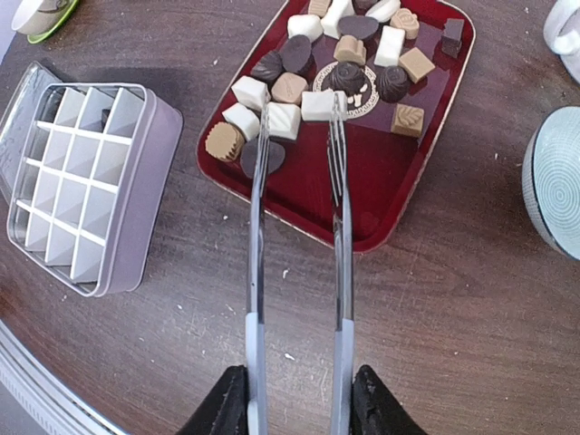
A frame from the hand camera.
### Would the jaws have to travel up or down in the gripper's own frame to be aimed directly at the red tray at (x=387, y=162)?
up

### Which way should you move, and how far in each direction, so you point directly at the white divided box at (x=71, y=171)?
left by 0.214 meters and up by 0.029 meters

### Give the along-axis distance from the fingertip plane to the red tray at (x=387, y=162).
about 0.162 meters

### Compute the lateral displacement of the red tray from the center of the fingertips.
right by 0.069 meters

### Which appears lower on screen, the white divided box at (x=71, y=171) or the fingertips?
the fingertips

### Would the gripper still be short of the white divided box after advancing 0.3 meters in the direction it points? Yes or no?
no

